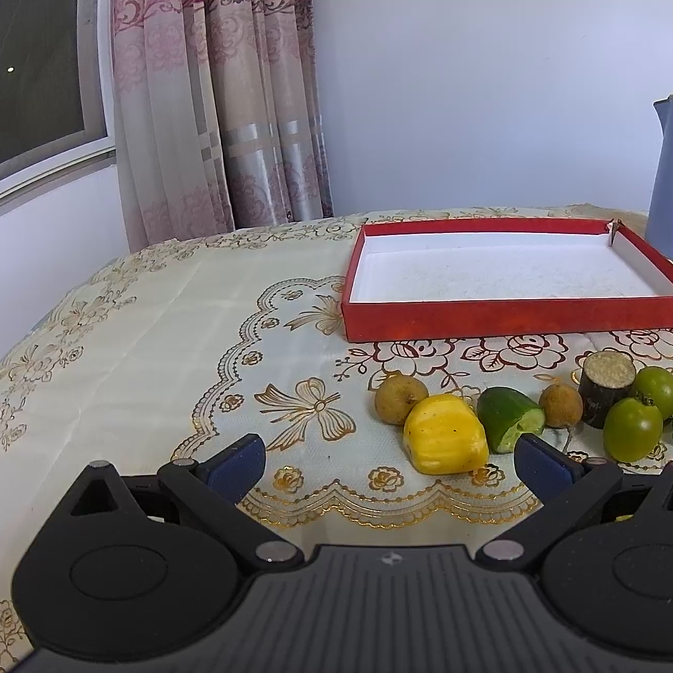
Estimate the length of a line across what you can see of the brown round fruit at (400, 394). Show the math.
Physical span: about 3.1 cm
Endpoints: (379, 419), (415, 378)
Span in pixels = sqrt((415 - 379)^2 + (419 - 378)^2) = 55 px
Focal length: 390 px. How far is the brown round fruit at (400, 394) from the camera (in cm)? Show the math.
Depth = focal length * physical span / span in pixels = 390 * 3.1 / 55 = 22.0 cm
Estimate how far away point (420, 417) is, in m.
0.198
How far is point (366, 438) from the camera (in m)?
0.216
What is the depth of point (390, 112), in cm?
105.2
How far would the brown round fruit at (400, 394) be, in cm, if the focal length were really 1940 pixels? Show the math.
Depth = focal length * physical span / span in pixels = 1940 * 3.1 / 55 = 109.3 cm
